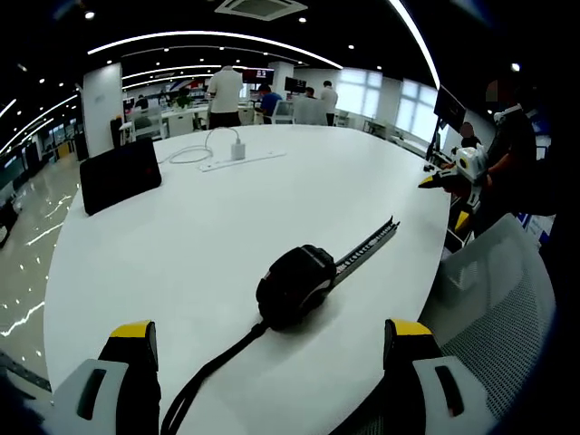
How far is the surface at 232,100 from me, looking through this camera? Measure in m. 2.451 meters
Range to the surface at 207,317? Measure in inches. 7.8 inches
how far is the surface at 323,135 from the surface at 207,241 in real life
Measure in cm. 103.8 centimeters
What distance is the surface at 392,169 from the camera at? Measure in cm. 72.6 centimeters
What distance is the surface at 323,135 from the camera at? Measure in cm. 105.9 centimeters
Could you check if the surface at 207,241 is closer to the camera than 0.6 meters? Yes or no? yes
